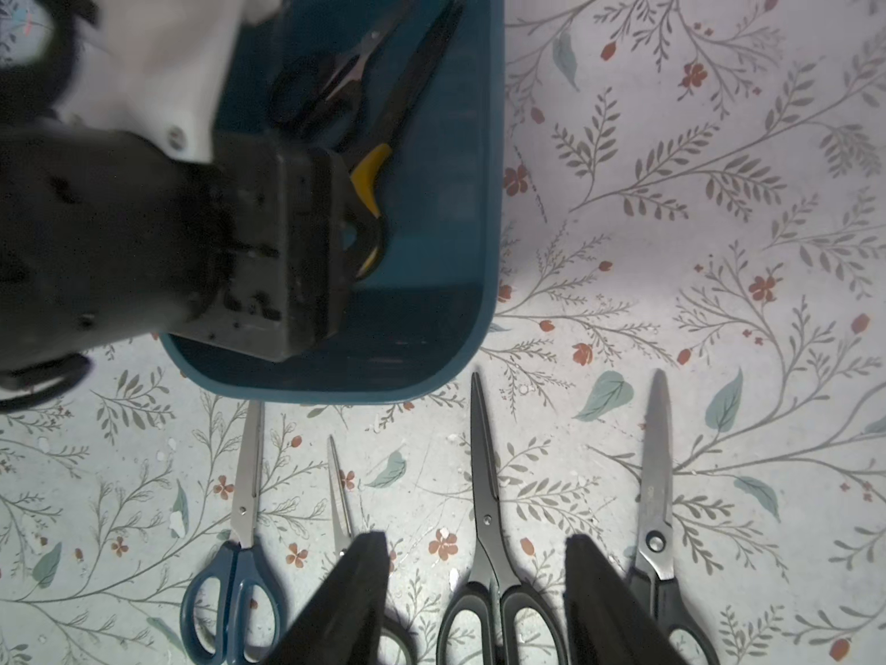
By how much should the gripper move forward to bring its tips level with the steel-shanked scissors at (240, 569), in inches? roughly 3.5 in
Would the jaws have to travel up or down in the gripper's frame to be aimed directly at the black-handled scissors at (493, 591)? down
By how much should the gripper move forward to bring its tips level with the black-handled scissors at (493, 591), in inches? roughly 2.9 in
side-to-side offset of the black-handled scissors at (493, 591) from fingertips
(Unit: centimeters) 1.2 cm right
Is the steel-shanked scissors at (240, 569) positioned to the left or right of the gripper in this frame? left
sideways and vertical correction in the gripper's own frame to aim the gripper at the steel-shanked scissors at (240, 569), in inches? 5.6 in left, then 5.3 in down
